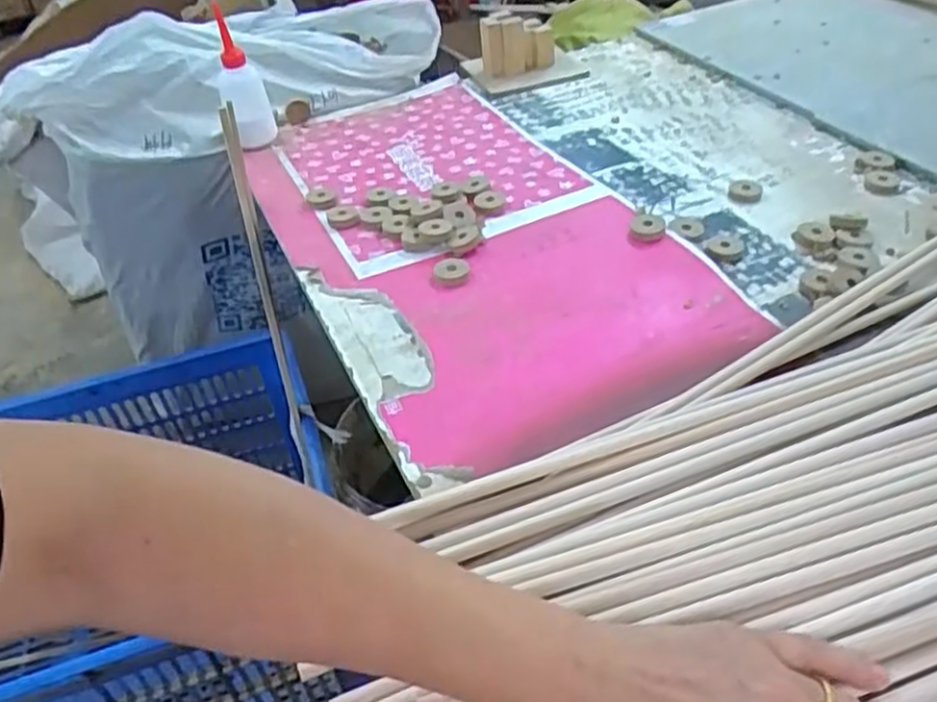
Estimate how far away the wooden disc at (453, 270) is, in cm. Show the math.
Edge pixels: (432, 272), (470, 272)
True size ≈ 3.7 cm
Apparent size = 470 − 432 = 38 px
Focal length ≈ 740 px
Distance from the camera = focal length × true size / apparent size = 740 × 3.7 / 38 = 72.1 cm
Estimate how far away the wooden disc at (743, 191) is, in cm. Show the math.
Edge pixels: (727, 191), (763, 191)
True size ≈ 3.8 cm
Apparent size = 763 − 727 = 36 px
Distance from the camera = focal length × true size / apparent size = 740 × 3.8 / 36 = 78.1 cm
